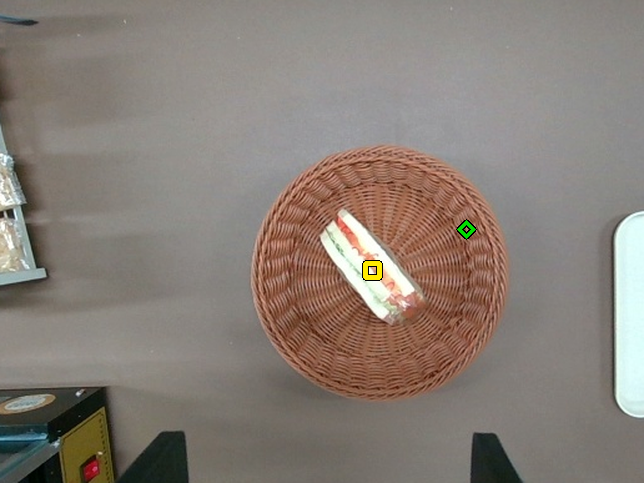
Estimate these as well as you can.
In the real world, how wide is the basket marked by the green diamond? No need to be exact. 12 inches.
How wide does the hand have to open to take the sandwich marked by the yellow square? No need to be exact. 2 inches.
